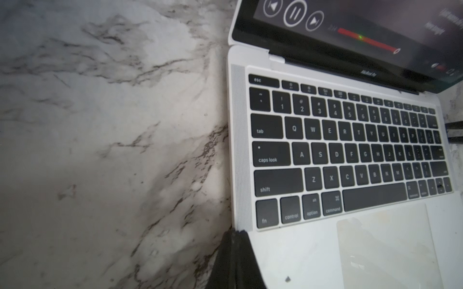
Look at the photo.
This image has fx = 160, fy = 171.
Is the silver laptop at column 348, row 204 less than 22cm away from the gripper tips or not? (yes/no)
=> Yes
